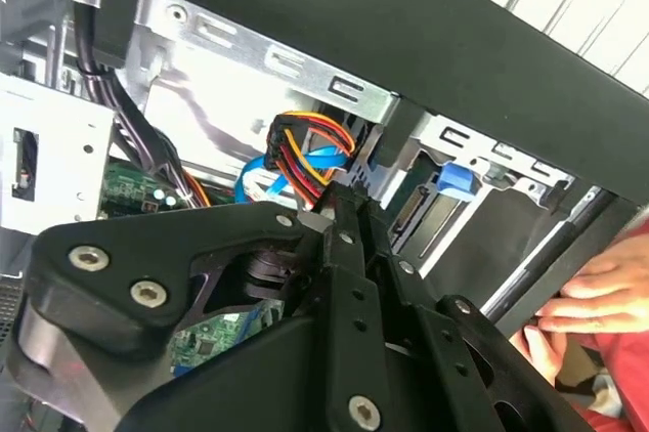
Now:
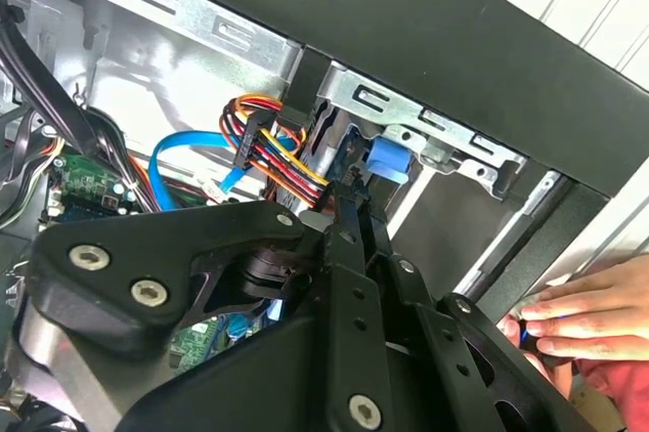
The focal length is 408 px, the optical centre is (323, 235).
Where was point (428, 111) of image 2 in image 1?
[500, 144]
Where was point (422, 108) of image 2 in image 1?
[496, 142]
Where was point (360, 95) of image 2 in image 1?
[446, 135]
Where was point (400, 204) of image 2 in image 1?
[458, 216]
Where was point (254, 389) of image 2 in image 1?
on the gripper
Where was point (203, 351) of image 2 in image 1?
[234, 338]
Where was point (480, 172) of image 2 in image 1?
[531, 187]
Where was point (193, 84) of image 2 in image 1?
[228, 90]
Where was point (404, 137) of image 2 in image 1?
[472, 163]
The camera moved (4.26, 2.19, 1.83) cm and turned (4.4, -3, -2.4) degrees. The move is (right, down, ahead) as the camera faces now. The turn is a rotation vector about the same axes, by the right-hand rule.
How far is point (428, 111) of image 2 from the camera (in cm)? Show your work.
In image 1: (500, 144)
Lens distortion: small
Corrected for the turn = (500, 144) rotated by (-4.4, 3, 2.4) degrees = (526, 183)
Disparity in x = 526 - 428 = 98 px
Pixels from centre = 526 - 323 = 203 px
Depth = (focal length * move right - pixels from centre * move ahead) / disparity = (408 * 4.26 - 203 * 1.83) / 98 = (1738.08 - 371.49) / 98 = 1366.59 / 98 = 13.9 cm
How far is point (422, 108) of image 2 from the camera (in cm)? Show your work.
In image 1: (496, 142)
Lens distortion: small
Corrected for the turn = (496, 142) rotated by (-4.4, 3, 2.4) degrees = (522, 180)
Disparity in x = 522 - 422 = 100 px
Pixels from centre = 522 - 323 = 199 px
Depth = (focal length * move right - pixels from centre * move ahead) / disparity = (408 * 4.26 - 199 * 1.83) / 100 = (1738.08 - 364.17) / 100 = 1373.91 / 100 = 13.7 cm
